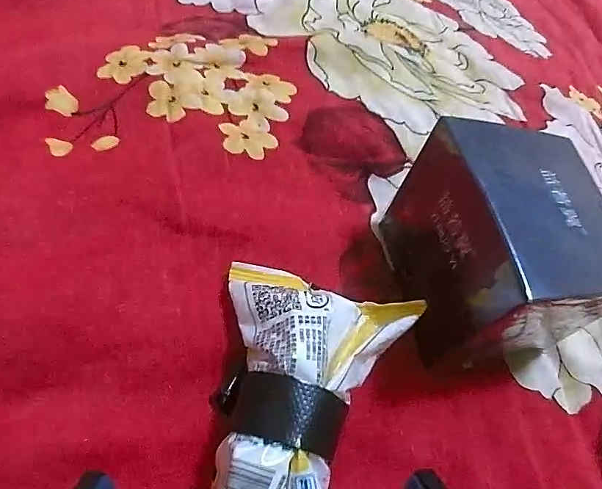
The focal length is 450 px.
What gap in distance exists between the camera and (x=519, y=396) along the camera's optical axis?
0.572 ft

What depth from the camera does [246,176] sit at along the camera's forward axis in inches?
7.17

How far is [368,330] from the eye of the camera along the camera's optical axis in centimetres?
14.3

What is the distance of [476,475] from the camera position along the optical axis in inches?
5.90

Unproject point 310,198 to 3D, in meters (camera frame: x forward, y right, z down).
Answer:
(0.187, 0.004, -0.019)

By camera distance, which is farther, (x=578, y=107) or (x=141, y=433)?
(x=578, y=107)

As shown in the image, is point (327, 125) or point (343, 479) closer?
point (343, 479)

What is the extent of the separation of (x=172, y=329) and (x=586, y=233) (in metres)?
0.15

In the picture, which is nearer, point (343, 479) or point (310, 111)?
point (343, 479)

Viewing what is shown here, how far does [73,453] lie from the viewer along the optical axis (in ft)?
0.39

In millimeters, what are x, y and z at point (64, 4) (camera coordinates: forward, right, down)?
(224, -136, -159)

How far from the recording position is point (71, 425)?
12.1cm

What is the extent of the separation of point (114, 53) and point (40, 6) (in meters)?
0.08

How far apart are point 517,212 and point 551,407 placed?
0.336ft

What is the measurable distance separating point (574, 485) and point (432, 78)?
223 mm

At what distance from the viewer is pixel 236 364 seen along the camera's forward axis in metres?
0.15

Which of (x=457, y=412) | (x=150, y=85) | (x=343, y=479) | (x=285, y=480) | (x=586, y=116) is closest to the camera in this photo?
(x=285, y=480)

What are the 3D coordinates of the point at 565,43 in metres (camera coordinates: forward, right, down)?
(0.348, 0.249, -0.208)

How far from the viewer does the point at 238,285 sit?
0.494ft

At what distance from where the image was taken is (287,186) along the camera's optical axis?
0.610ft

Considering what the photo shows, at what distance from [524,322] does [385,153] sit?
0.346 feet

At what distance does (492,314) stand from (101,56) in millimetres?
211

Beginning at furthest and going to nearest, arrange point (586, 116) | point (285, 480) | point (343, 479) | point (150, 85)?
point (586, 116), point (150, 85), point (343, 479), point (285, 480)
